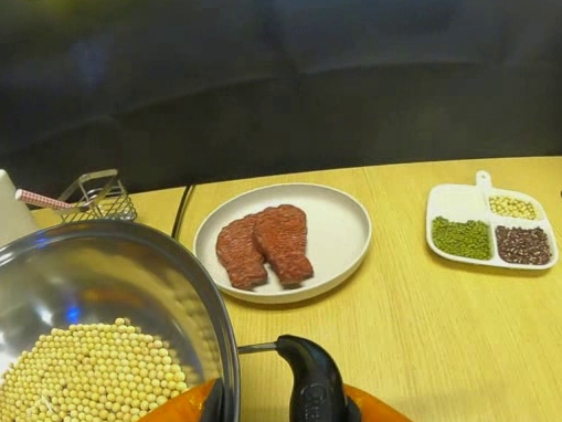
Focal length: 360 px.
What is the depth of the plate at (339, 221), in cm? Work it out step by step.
True size ≈ 20.6 cm
Edge pixels: (193, 243), (368, 243)
Size in pixels = 368 - 193 = 175 px
Distance = focal length × true size / size in pixels = 360 × 20.6 / 175 = 42.4 cm
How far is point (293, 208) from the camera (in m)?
0.460
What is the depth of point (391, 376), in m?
0.267
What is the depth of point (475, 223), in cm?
38.4
